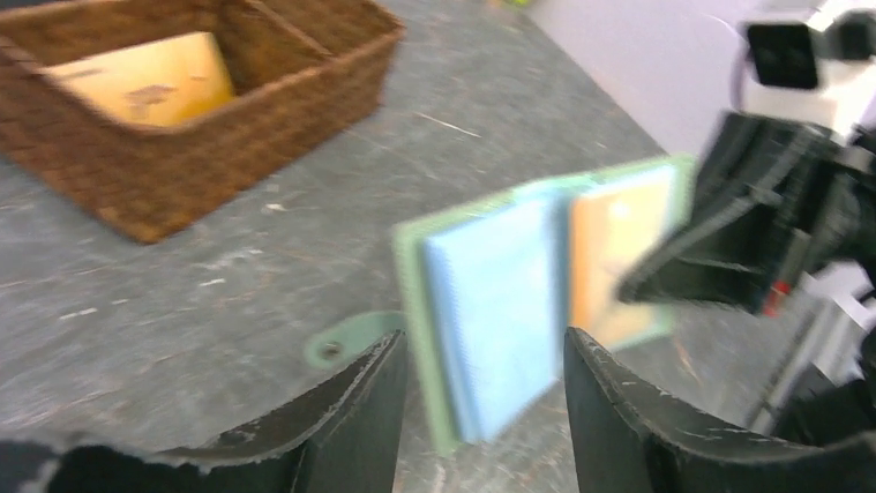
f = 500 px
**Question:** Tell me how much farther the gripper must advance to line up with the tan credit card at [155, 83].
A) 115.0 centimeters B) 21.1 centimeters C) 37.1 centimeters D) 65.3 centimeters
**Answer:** B

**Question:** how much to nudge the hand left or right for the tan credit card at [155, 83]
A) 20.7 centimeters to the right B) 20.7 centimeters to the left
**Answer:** B

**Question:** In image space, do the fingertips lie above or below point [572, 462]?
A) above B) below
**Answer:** A

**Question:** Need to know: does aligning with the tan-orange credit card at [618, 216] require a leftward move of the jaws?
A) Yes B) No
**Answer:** B

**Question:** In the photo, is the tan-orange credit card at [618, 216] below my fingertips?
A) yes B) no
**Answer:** B

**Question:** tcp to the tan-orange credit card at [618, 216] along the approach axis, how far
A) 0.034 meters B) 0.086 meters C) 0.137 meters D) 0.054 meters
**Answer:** B

